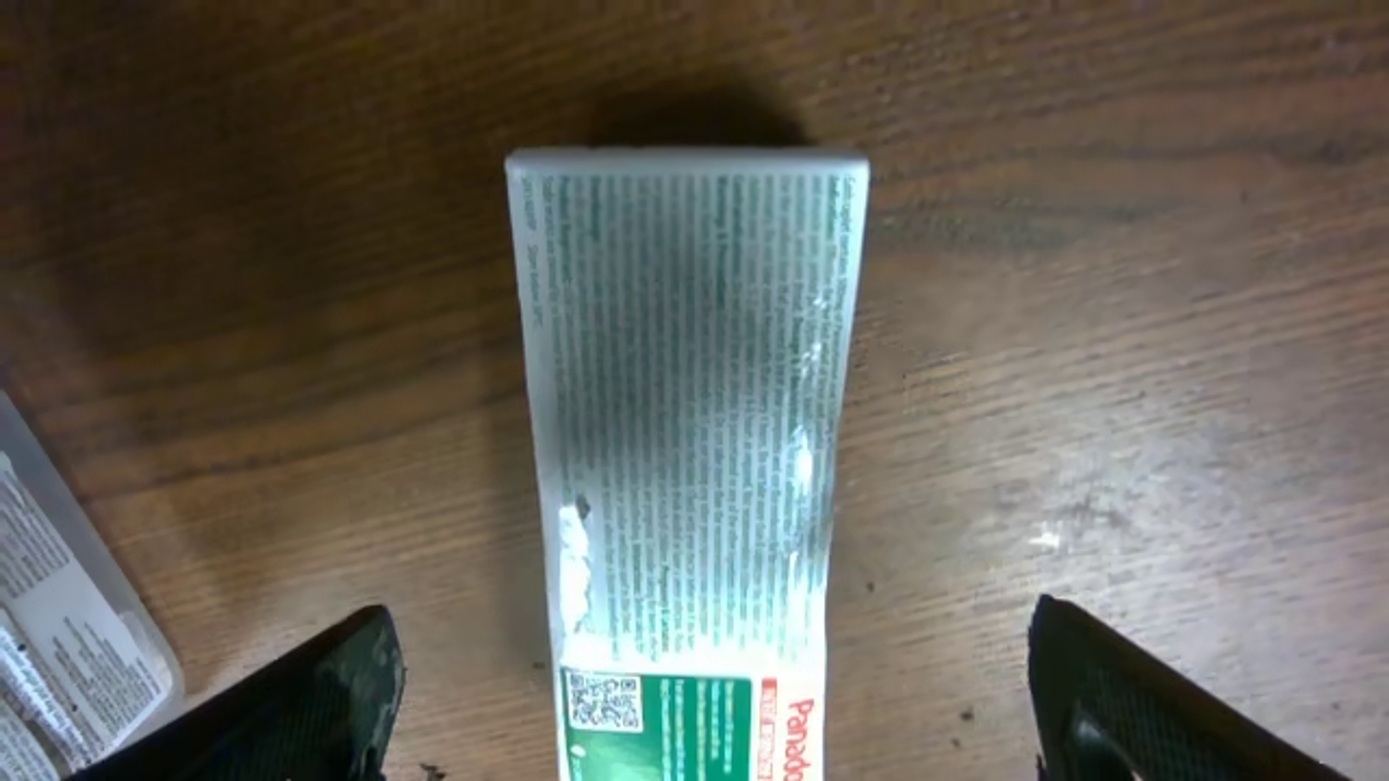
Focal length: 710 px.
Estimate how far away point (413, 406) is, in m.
0.141
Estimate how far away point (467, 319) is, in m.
0.136
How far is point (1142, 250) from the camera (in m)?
0.128
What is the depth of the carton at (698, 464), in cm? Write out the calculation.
Physical size ≈ 4.7 cm
Edge pixels: (537, 464), (834, 464)
Size in pixels = 834 - 537 = 297 px
Depth = focal length · physical size / size in pixels = 710 · 4.7 / 297 = 11.2 cm
